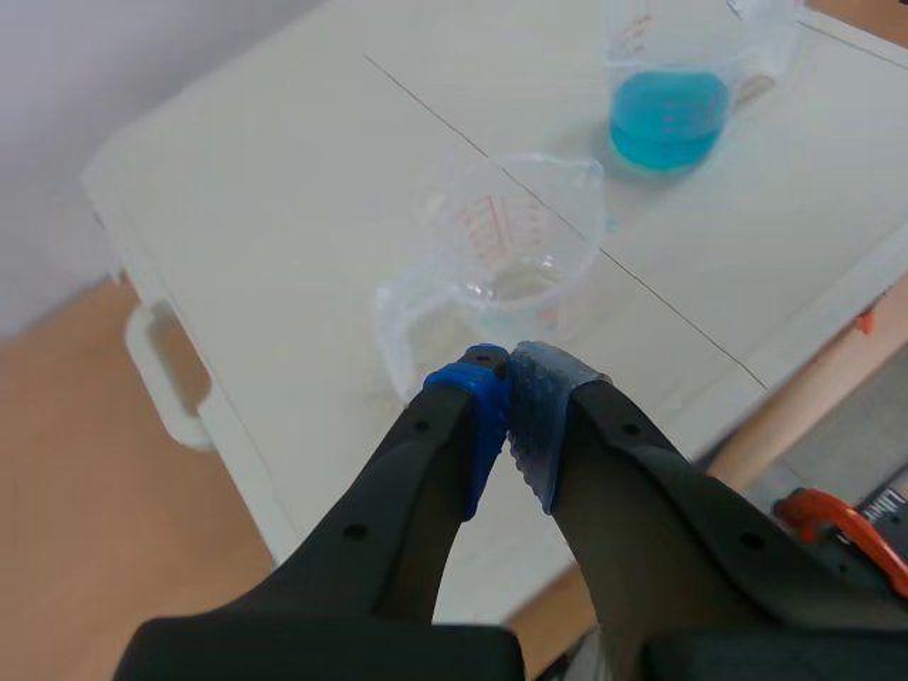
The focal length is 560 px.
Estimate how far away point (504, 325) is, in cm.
30.7
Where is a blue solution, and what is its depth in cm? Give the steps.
Position in the image: (670, 114)
Opposite edges: (612, 118), (724, 122)
Apparent size = √((724 - 612)² + (122 - 118)²) = 112 px
Physical size ≈ 7.4 cm
Depth = focal length · physical size / apparent size = 560 · 7.4 / 112 = 37.0 cm
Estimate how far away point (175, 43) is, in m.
0.628
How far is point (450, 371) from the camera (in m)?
0.113
